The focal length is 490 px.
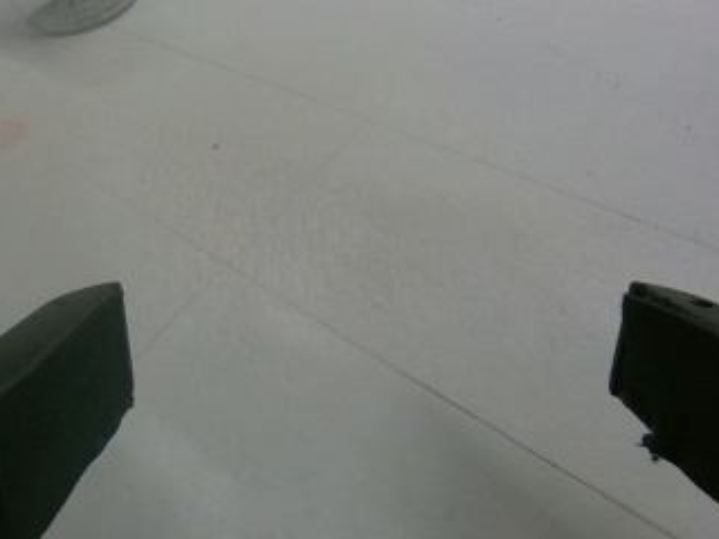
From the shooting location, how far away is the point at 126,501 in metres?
0.135

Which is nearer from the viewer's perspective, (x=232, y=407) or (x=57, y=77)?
(x=232, y=407)

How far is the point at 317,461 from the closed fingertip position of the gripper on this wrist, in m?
0.057

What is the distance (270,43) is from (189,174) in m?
0.100

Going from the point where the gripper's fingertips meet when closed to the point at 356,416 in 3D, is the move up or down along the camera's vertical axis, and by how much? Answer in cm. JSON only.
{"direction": "down", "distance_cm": 3.7}

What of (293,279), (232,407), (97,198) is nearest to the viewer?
(232,407)

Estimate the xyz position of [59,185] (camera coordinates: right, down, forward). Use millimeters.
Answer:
(-135, -38, 210)

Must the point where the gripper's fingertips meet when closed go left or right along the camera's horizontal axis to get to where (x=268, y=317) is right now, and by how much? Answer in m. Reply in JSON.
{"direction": "left", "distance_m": 0.032}

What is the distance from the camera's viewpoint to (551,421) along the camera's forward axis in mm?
143

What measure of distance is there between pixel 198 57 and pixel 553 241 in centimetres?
20.6

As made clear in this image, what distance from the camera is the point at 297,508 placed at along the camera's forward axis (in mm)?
133

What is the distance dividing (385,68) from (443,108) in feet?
0.137

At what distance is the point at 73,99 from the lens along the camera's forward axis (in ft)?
0.808

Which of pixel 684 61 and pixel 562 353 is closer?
pixel 562 353

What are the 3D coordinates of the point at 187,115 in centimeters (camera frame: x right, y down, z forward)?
(-8.4, -7.5, 23.1)

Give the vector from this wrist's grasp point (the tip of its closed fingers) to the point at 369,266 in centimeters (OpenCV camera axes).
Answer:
(0.3, -0.8, 6.3)

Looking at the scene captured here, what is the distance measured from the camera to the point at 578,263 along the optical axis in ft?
0.562

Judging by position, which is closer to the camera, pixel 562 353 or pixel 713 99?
pixel 562 353

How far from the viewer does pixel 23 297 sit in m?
0.177

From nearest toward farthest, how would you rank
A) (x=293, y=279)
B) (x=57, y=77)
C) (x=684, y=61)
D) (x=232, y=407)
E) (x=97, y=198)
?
1. (x=232, y=407)
2. (x=293, y=279)
3. (x=97, y=198)
4. (x=684, y=61)
5. (x=57, y=77)

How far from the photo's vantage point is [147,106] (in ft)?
0.782

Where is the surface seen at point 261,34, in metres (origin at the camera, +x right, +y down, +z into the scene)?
(-0.054, -0.130, 0.267)

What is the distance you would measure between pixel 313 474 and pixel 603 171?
6.07 inches

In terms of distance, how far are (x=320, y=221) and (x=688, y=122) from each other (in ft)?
0.507

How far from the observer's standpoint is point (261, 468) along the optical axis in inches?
5.46

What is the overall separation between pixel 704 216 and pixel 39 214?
26.0 centimetres

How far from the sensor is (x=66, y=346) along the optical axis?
0.067 metres
